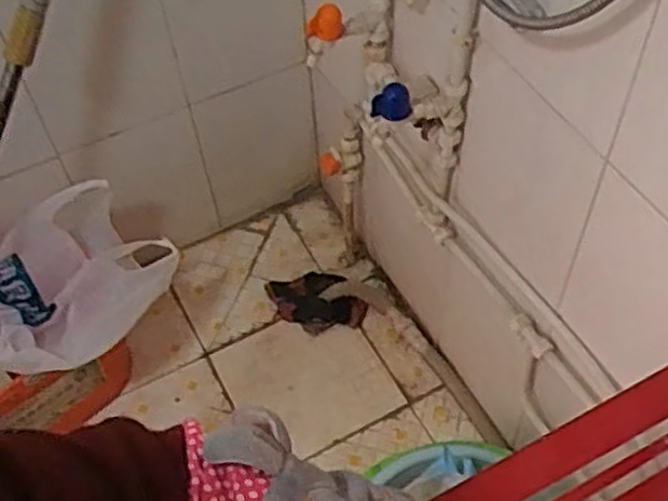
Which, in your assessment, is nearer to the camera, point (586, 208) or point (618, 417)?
point (618, 417)

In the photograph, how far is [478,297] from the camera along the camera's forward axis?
125.1 cm

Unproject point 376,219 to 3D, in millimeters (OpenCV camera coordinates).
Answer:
(80, -59, 1534)

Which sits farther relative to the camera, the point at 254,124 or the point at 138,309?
the point at 254,124

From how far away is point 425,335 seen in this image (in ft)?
4.981

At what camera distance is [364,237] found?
1585 millimetres

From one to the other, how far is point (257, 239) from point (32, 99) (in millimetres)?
517

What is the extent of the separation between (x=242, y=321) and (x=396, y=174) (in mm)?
533

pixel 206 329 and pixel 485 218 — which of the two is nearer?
pixel 485 218

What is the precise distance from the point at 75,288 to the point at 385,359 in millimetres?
572

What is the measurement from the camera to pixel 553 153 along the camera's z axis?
93.5cm

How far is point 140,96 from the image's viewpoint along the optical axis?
4.384 feet

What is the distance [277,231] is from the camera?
1632 mm

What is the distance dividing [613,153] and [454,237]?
41.0 cm

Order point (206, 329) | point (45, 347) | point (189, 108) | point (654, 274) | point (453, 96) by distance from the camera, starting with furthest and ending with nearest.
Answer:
point (206, 329) > point (189, 108) > point (45, 347) > point (453, 96) > point (654, 274)

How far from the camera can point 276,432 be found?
0.426m

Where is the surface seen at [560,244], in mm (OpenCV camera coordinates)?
(282, -7, 994)

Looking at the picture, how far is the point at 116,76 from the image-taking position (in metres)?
1.306

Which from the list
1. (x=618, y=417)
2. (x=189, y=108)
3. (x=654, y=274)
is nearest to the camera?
(x=618, y=417)

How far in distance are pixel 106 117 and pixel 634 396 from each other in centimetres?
97.1

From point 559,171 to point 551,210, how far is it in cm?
6.5

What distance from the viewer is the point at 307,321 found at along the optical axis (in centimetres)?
155.5

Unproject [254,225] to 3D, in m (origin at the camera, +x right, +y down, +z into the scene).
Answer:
(-0.160, -0.051, 1.625)
